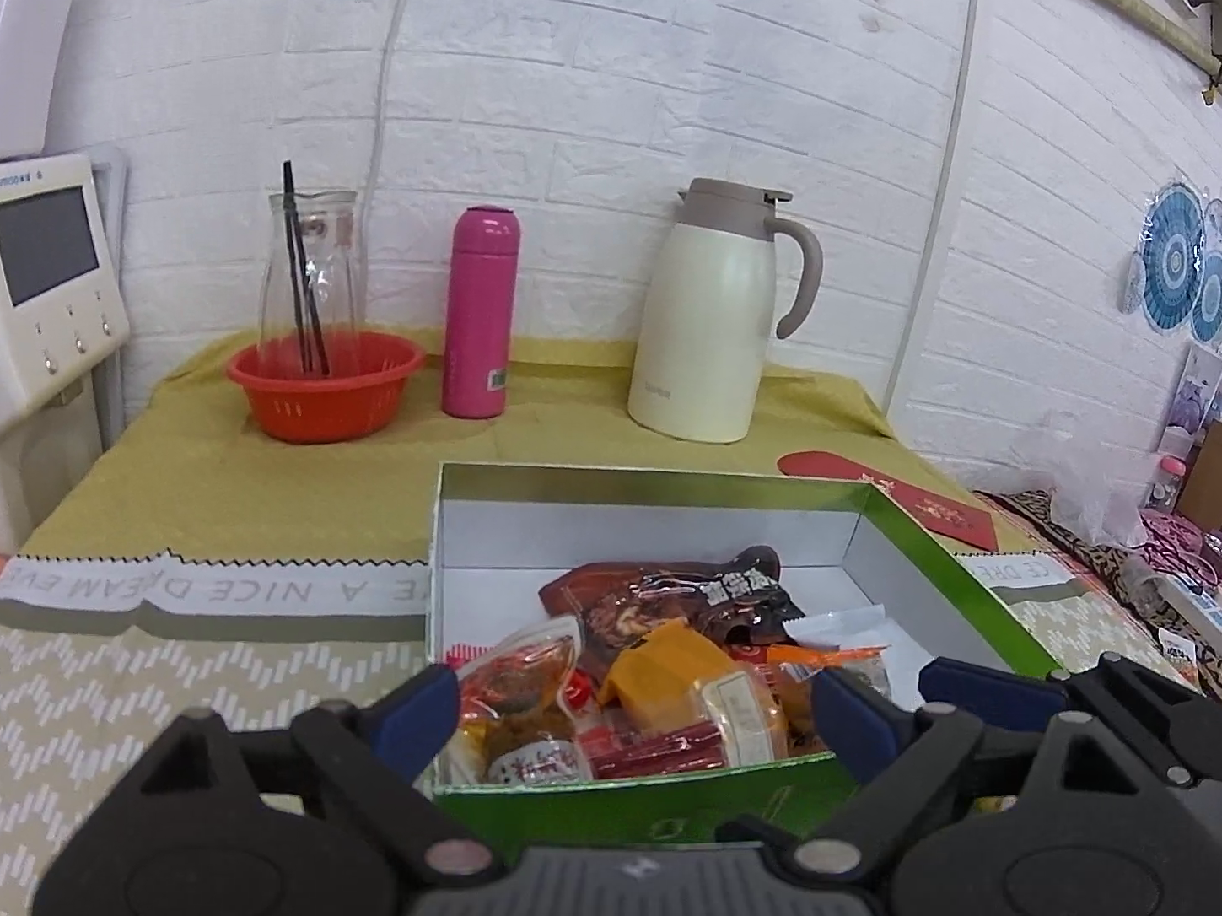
> quick q: the pink flask or the cream jug, which is smaller in real life?
the pink flask
> On the image's horizontal axis, does the red envelope fall left or right of the dark red-brown pouch?
right
> Seen from the camera, does the pink flask have to move closer or farther to get over to the green box at (939,567)?
closer
